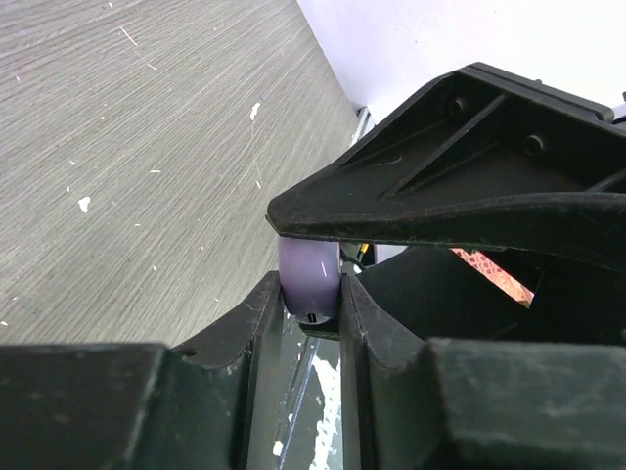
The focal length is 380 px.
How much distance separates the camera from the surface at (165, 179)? 30 centimeters.
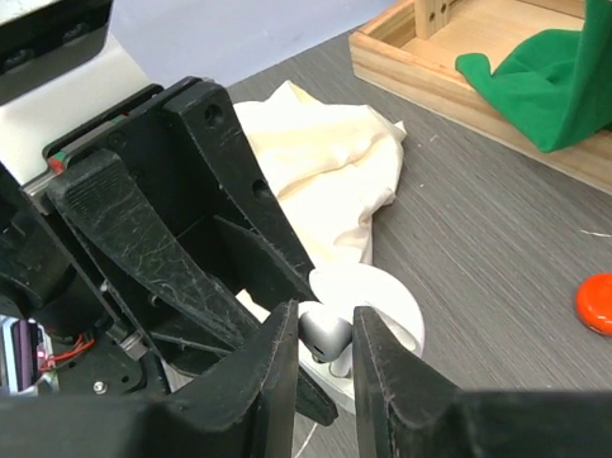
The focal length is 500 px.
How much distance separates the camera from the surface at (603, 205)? 42 centimeters.
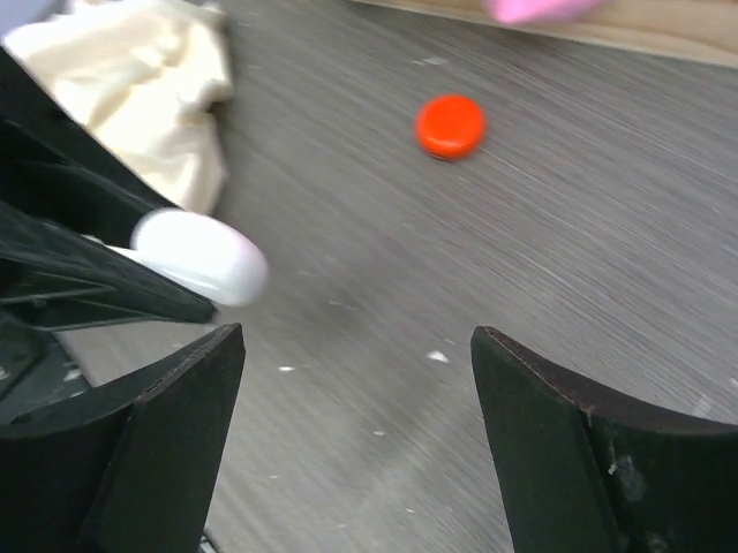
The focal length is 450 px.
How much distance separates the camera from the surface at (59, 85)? 34 centimeters.
